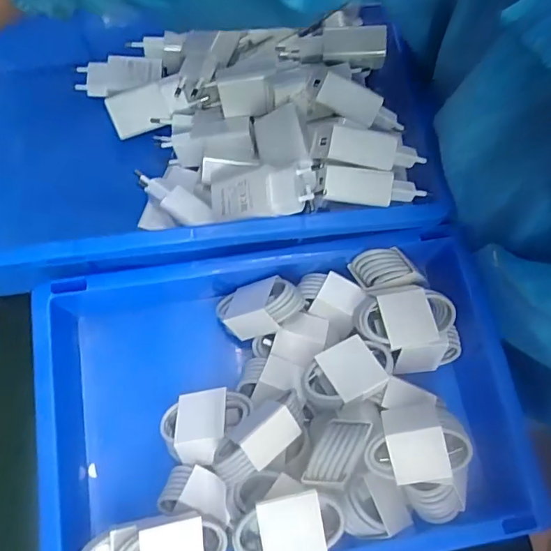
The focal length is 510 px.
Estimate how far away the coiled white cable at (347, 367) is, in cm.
33.8
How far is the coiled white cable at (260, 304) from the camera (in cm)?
36.7
